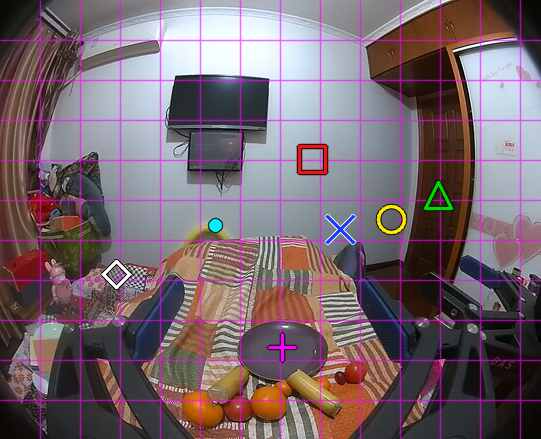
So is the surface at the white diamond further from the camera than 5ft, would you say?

nope

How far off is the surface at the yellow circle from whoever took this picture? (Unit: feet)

6.4ft

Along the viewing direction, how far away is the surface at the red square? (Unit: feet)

5.3ft

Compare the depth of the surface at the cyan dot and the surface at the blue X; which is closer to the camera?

the surface at the cyan dot

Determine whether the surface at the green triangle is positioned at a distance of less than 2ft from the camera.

nope

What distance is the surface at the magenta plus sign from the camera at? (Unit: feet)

1.3ft

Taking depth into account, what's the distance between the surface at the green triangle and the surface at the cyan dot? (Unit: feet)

6.9ft

